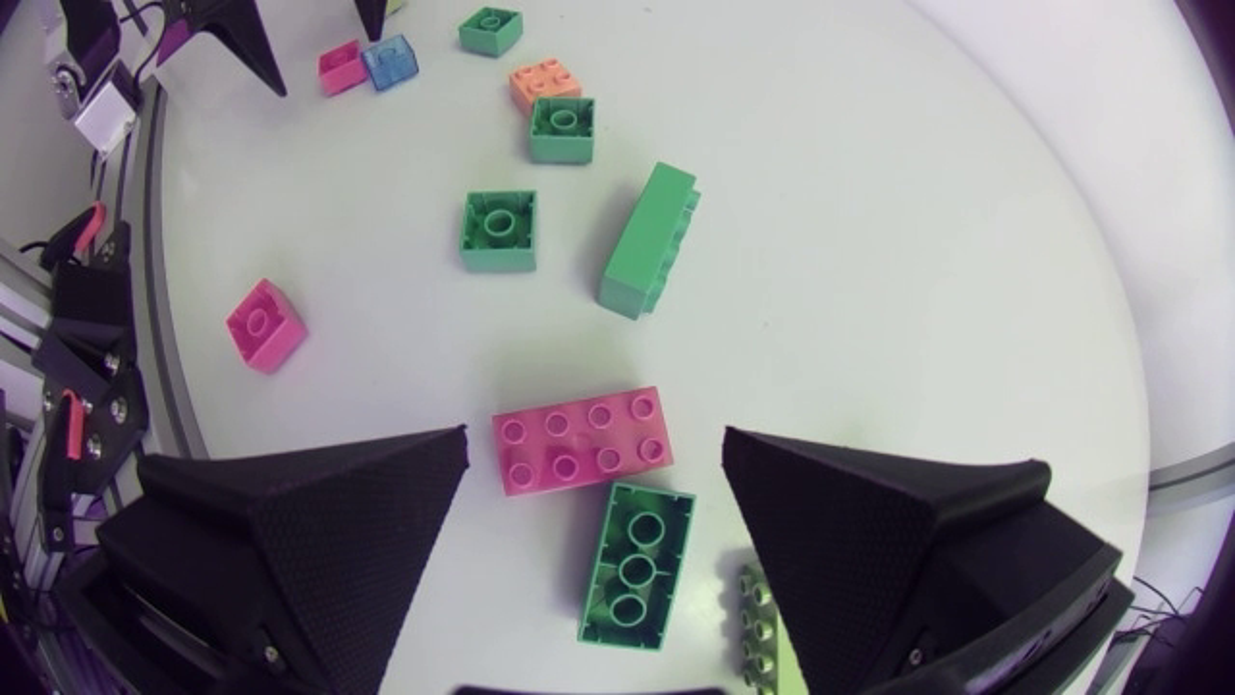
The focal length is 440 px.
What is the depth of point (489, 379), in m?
0.180
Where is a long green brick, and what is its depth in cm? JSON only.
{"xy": [651, 238], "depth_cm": 17.1}
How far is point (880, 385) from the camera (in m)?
0.191
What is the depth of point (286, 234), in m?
0.196
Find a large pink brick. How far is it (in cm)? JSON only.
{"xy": [583, 439], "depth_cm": 15.6}
